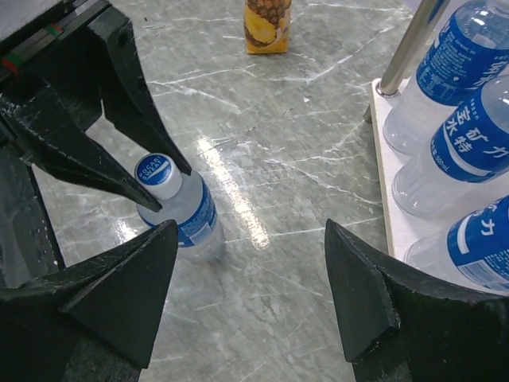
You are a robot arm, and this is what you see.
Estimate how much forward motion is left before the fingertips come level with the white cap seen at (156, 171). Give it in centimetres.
7 centimetres

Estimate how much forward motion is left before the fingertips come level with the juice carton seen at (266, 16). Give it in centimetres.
41 centimetres

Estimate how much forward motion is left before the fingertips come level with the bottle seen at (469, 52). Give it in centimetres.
17 centimetres

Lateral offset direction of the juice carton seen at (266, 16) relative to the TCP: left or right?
right

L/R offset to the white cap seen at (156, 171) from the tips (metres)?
0.07 metres left

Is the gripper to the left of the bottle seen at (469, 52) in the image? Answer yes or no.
yes

